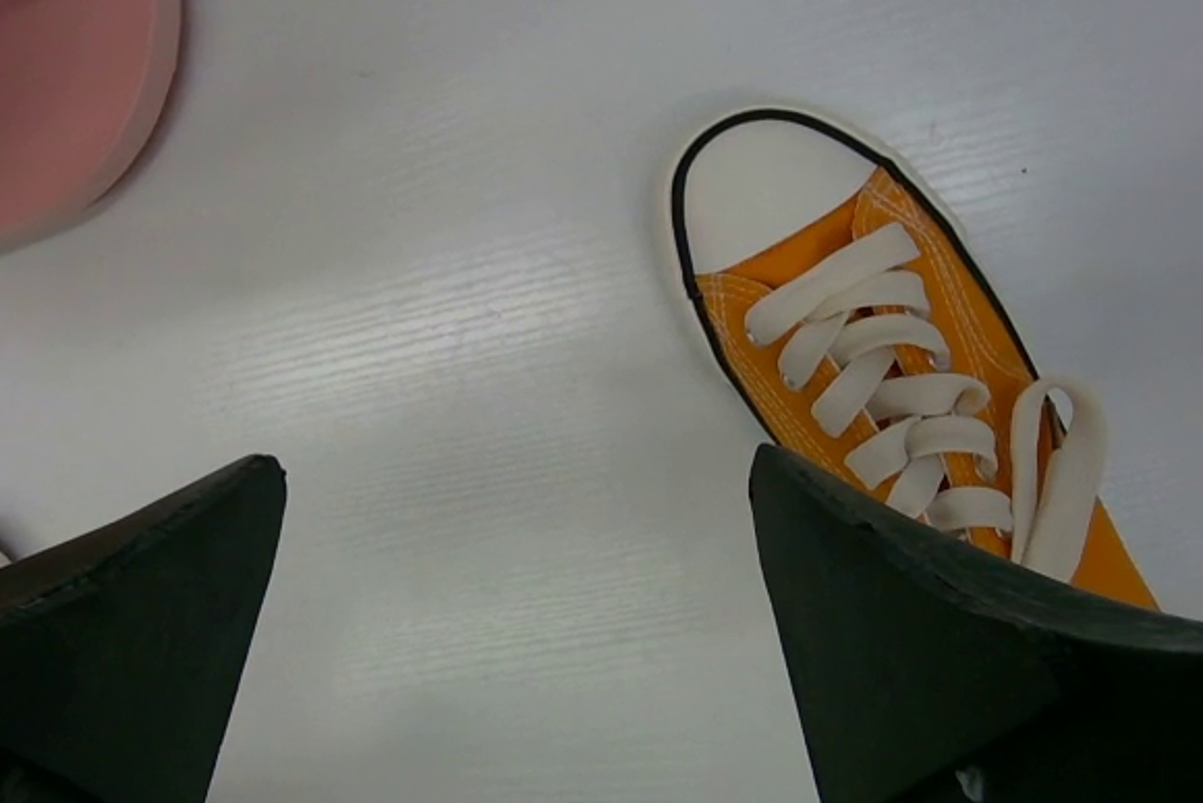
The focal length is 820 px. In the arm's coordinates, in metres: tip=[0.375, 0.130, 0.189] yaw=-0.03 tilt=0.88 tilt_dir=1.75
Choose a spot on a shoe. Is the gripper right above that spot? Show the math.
Shoe: pixel (855, 324)
Where the gripper would land: (635, 404)
Error right in the picture ≈ 0.071 m
Error up in the picture ≈ 0.027 m
Picture right, in the arm's axes = (cos(yaw), sin(yaw)) = (cos(-0.03), sin(-0.03)) = (1.000, -0.030)
Picture up, in the arm's axes = (-sin(yaw), cos(yaw)) = (0.030, 1.000)
Move = error right × picture right + error up × picture up = 0.071 × (1.000, -0.030) + 0.027 × (0.030, 1.000) = (0.072, 0.025) m
New position = tip + move = (0.375, 0.130) + (0.072, 0.025) = (0.447, 0.155) m
Length of the move = √(0.072² + 0.025²) = 0.076 m
Lined up (within 0.02 m)? 0.076 ≥ 0.02, so no
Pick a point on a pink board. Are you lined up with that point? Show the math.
Pink board: pixel (25, 65)
Where the gripper would land: (635, 404)
Error right in the picture ≈ -0.234 m
Error up in the picture ≈ 0.135 m
Picture right, in the arm's axes = (cos(yaw), sin(yaw)) = (cos(-0.03), sin(-0.03)) = (1.000, -0.030)
Picture up, in the arm's axes = (-sin(yaw), cos(yaw)) = (0.030, 1.000)
Move = error right × picture right + error up × picture up = -0.234 × (1.000, -0.030) + 0.135 × (0.030, 1.000) = (-0.230, 0.142) m
New position = tip + move = (0.375, 0.130) + (-0.230, 0.142) = (0.145, 0.272) m
Length of the move = √((-0.230)² + 0.142²) = 0.270 m
Lined up (within 0.02 m)? 0.270 ≥ 0.02, so no
